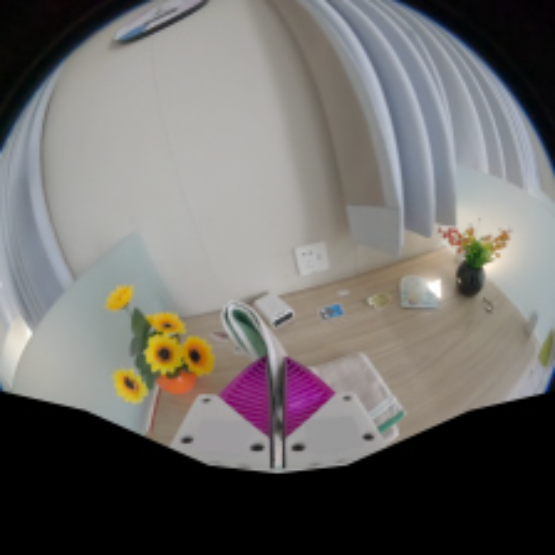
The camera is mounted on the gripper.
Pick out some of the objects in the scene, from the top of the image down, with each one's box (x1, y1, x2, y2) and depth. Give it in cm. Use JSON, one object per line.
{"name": "white wall socket", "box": [295, 243, 330, 275], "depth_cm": 60.3}
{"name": "sunflower in orange pot", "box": [104, 285, 216, 404], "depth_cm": 29.8}
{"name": "white box", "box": [253, 292, 295, 330], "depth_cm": 57.8}
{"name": "small yellow packet", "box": [367, 292, 391, 310], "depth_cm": 52.6}
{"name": "blue card", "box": [320, 305, 344, 320], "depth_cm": 54.2}
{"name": "beige folded cloth", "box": [310, 352, 406, 441], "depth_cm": 35.5}

